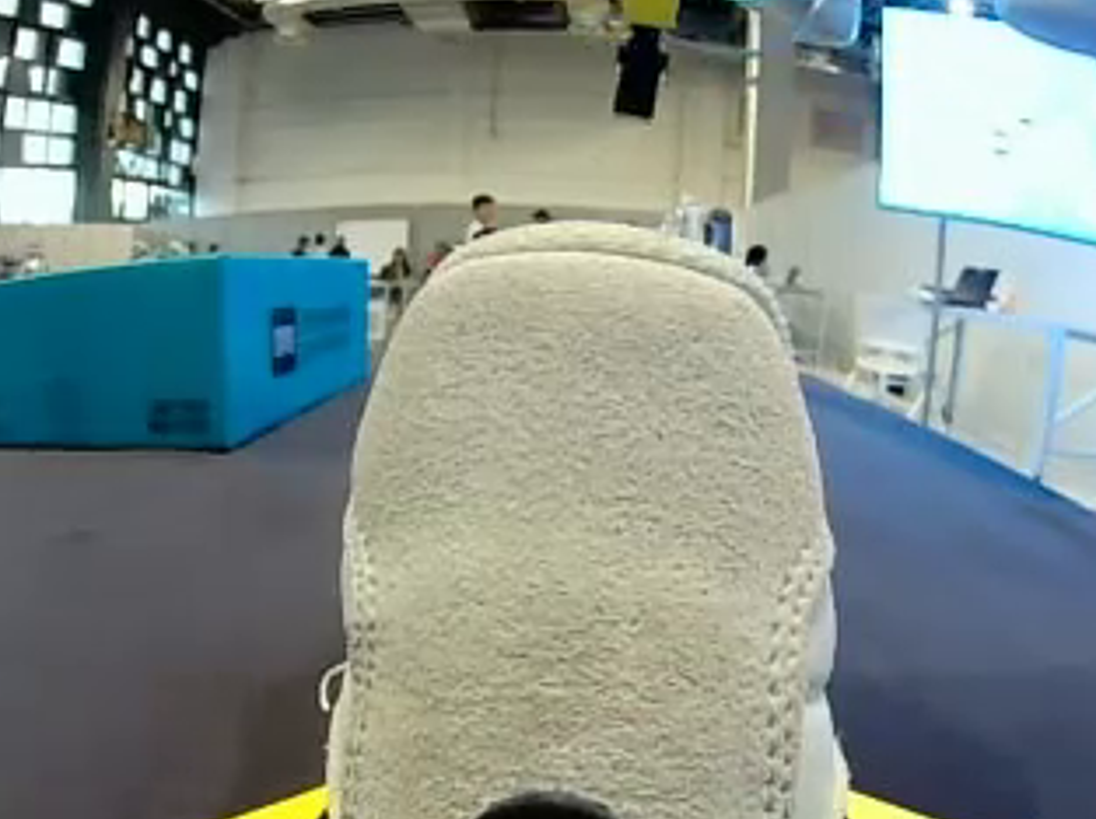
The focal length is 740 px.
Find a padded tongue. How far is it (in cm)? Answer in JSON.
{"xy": [590, 617], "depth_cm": 8.0}
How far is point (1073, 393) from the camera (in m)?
3.093
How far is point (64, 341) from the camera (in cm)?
45.1
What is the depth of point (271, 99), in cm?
621.6
